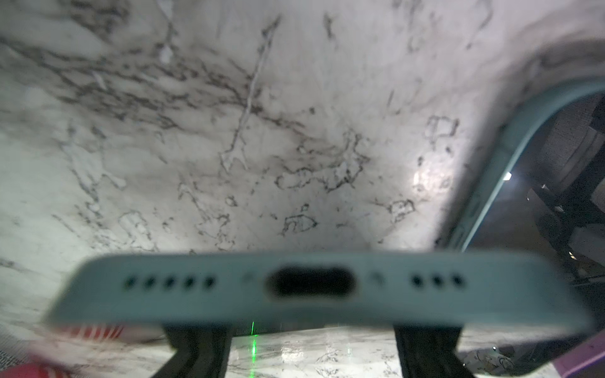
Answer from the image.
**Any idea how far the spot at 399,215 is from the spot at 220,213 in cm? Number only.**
7

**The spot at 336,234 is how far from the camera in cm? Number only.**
9

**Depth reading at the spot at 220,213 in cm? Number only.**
9

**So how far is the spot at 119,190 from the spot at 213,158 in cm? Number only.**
5

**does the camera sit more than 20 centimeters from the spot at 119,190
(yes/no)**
no

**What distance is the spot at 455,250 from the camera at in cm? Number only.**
8

